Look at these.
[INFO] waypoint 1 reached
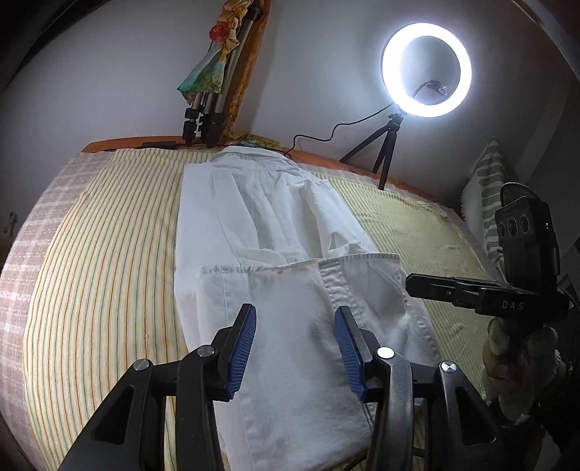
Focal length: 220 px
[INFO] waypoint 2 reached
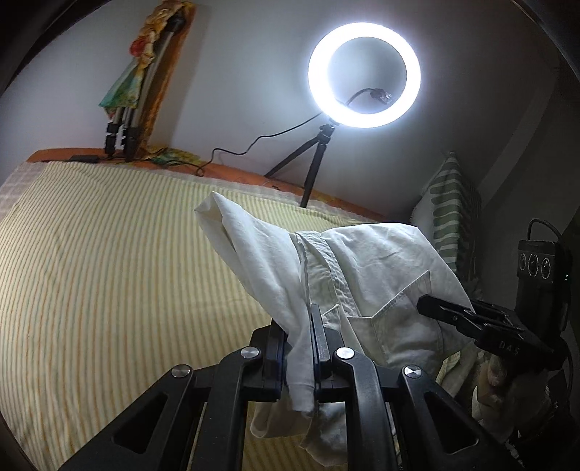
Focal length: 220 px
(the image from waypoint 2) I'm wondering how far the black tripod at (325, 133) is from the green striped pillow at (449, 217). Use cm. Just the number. 58.8
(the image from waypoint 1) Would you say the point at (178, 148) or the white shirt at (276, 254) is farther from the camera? point at (178, 148)
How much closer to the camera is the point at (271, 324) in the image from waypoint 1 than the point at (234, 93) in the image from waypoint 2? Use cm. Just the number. 18.5
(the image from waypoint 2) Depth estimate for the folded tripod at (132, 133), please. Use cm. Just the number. 29.5
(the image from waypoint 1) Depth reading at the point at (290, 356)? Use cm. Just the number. 16.3
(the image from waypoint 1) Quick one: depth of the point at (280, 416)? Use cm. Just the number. 13.1
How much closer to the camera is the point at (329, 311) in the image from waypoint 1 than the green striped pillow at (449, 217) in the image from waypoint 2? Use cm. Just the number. 50.6
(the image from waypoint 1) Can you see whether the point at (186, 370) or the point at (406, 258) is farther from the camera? point at (406, 258)
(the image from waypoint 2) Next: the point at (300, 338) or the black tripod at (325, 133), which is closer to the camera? point at (300, 338)
